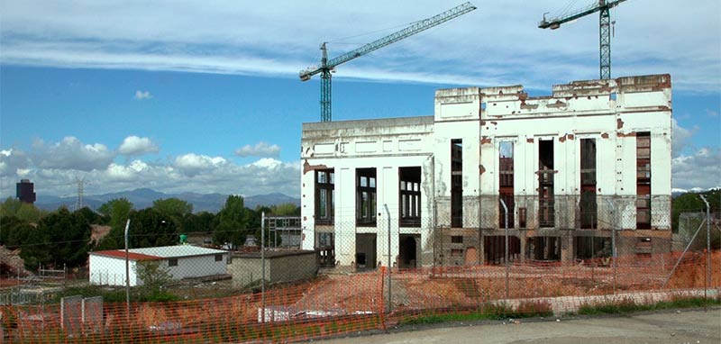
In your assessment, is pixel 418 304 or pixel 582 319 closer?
pixel 582 319

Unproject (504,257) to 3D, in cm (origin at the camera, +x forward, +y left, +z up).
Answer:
(3925, -871, -516)

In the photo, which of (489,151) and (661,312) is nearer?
(661,312)

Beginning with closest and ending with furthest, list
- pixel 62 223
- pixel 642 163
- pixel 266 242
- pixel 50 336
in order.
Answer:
pixel 50 336
pixel 642 163
pixel 62 223
pixel 266 242

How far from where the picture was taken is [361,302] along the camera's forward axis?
63.1ft

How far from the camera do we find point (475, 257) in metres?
37.9

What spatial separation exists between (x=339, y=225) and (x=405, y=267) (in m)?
5.16

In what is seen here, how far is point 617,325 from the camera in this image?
44.2 feet

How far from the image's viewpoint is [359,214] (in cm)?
4431

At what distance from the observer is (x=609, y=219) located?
36.1 meters

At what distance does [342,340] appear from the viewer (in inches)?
501

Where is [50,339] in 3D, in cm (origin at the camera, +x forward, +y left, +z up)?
(1319, 630, -340)

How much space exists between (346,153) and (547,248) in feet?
46.4

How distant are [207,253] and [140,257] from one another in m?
6.59

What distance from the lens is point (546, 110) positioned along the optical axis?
37625 millimetres

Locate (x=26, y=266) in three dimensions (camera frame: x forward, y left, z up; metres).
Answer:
(51.62, 26.61, -7.51)

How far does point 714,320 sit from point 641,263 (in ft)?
55.8

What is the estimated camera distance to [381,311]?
13586 mm

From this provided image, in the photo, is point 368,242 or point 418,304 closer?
point 418,304

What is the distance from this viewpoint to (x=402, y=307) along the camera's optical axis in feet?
54.6

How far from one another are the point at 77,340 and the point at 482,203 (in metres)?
29.1

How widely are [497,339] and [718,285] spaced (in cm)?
877

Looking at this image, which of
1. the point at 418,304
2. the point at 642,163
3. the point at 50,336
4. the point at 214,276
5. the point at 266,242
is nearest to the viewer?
the point at 50,336
